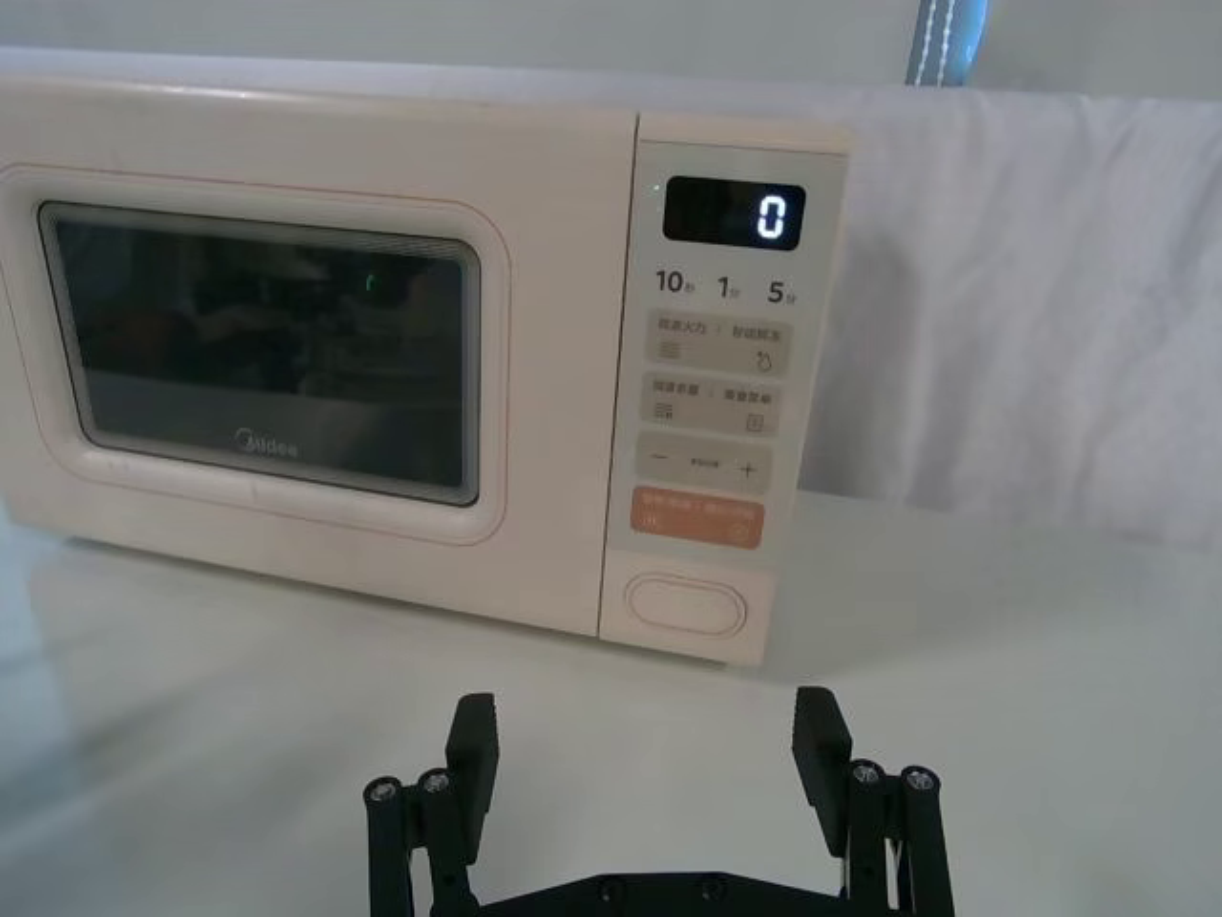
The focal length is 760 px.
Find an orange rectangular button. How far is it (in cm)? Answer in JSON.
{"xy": [676, 514], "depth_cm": 34.0}
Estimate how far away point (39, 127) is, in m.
0.332
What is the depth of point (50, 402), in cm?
39.4
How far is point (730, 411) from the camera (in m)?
0.317
